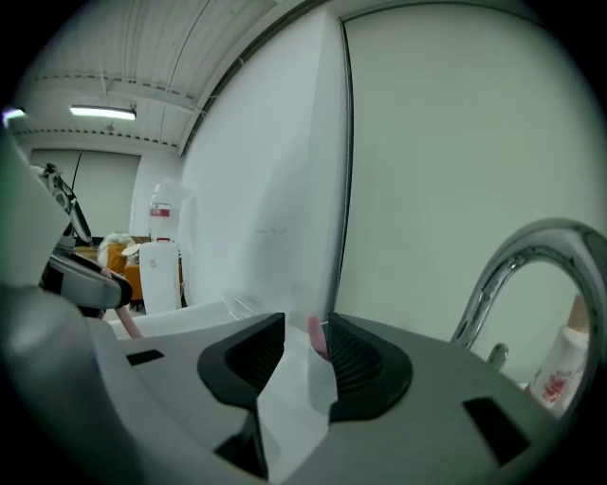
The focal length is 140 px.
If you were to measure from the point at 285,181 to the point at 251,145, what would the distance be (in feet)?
0.82

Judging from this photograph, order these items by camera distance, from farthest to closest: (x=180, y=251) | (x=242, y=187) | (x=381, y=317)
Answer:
(x=180, y=251) → (x=242, y=187) → (x=381, y=317)

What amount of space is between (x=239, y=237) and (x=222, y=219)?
0.17m

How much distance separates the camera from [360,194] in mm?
336

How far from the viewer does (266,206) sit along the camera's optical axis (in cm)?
33.1

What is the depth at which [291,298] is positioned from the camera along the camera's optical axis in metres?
0.28

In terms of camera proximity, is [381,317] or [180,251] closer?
[381,317]

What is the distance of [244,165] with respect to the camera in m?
0.42

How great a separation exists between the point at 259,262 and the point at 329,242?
180 millimetres

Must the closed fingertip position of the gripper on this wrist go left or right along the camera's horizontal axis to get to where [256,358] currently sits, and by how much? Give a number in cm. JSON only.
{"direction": "left", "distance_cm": 2.0}

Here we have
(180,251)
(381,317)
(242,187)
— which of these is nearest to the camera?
(381,317)

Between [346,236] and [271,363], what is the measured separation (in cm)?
32.3

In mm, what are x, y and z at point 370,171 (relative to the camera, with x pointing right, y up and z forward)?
(164, 178, 318)

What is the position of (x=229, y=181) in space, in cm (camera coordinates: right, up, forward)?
(-28.7, 23.5, 48.6)

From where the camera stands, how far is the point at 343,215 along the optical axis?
1.203ft

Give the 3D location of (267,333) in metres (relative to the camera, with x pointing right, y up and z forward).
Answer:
(-0.023, -0.057, 0.080)

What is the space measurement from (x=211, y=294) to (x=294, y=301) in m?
0.53

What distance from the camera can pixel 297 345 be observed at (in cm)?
24.2

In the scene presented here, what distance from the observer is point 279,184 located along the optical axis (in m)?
0.30

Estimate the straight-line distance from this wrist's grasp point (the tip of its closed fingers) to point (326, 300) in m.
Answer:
0.29

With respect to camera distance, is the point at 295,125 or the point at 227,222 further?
the point at 227,222

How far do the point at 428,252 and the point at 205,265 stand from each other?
2.863 ft

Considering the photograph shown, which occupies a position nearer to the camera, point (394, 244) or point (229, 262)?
point (394, 244)

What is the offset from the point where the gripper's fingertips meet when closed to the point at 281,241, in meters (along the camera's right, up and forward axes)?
(-0.041, 0.057, 0.189)

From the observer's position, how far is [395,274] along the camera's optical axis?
28.0cm

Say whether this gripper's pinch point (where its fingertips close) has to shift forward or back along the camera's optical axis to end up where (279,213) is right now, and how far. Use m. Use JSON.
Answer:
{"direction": "forward", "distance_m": 0.194}

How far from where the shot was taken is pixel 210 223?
60.9cm
